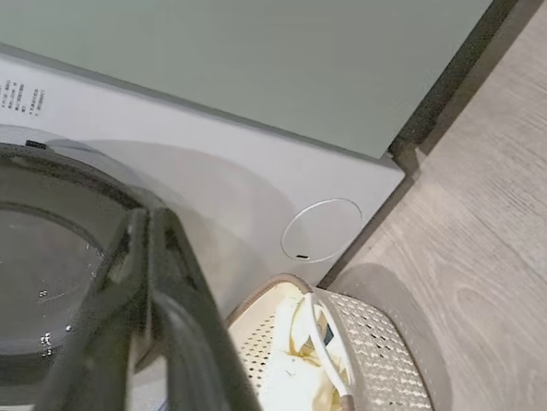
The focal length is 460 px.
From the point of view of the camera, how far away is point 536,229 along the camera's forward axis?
1.687 ft

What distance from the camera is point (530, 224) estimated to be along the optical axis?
0.519m

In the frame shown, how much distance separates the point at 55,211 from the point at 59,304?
208mm

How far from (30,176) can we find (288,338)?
34.9 centimetres

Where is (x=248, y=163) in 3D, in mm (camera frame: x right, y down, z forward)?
(-28, -46, 515)

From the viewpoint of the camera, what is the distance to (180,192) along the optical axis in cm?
50.6

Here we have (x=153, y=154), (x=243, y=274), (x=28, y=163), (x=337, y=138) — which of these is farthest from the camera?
(x=243, y=274)

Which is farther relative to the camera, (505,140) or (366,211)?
(366,211)

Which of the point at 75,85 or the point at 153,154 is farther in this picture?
the point at 153,154

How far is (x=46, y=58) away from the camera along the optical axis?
36.4 cm

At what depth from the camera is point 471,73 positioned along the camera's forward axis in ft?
1.956

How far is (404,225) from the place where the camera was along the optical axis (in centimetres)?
64.3

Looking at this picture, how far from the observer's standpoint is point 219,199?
1.745 feet

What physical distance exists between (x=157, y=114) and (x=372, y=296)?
0.389 m

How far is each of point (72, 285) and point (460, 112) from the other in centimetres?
53.7

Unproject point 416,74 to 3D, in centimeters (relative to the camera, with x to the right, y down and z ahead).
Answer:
(14.8, -14.0, 52.2)

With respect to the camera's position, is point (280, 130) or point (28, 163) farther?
point (280, 130)

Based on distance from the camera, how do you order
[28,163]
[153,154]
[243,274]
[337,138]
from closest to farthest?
1. [28,163]
2. [153,154]
3. [337,138]
4. [243,274]

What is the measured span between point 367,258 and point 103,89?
435 mm

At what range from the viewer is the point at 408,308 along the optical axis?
2.009ft

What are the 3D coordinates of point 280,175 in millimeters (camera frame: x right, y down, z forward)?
(7, -34, 543)

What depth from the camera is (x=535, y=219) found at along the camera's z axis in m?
0.518

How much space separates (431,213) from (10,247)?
0.515 m
